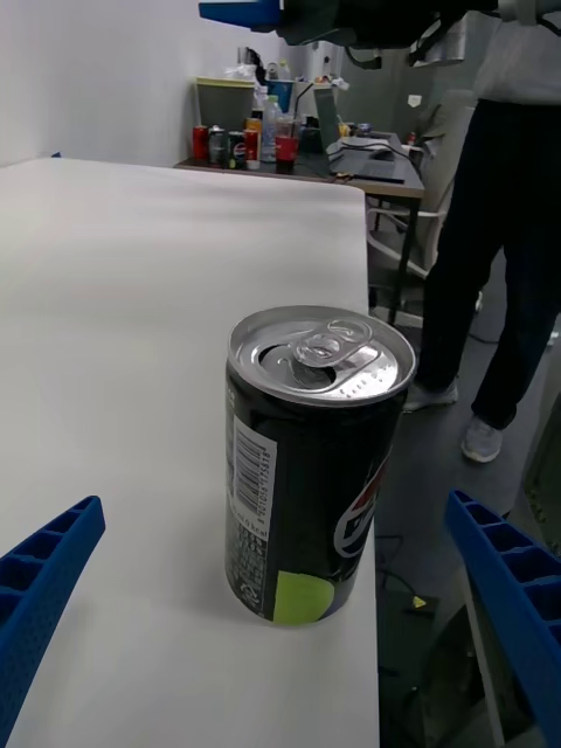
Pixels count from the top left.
[INFO] width (the aluminum can located at (319, 461)): 0.05 metres
[INFO] depth to the aluminum can located at (319, 461): 0.12 metres
[INFO] the aluminum can located at (319, 461) span: 0.11 metres
